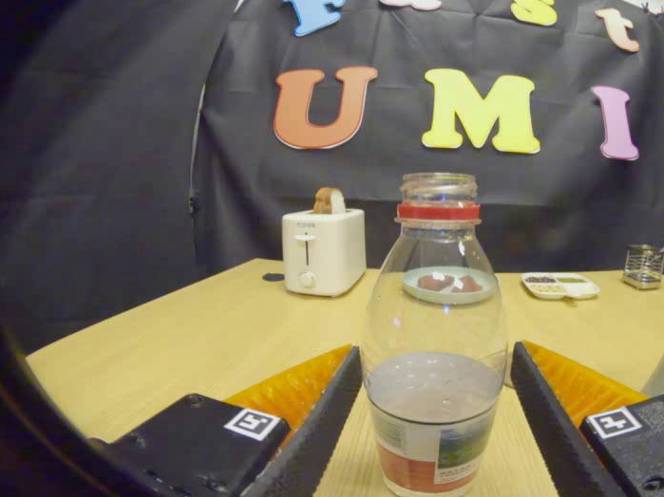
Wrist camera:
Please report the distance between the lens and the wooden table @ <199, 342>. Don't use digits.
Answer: fifteen inches
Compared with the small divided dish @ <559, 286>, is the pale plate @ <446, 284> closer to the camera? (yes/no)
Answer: yes
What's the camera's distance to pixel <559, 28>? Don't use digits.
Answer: twenty-four inches
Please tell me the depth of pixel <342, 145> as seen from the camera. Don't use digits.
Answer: thirty-two inches
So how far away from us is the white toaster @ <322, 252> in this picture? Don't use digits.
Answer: twenty-one inches
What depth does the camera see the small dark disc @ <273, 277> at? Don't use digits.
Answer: twenty-seven inches
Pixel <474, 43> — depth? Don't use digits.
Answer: twenty-eight inches
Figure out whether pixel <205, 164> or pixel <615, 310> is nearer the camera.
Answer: pixel <615, 310>
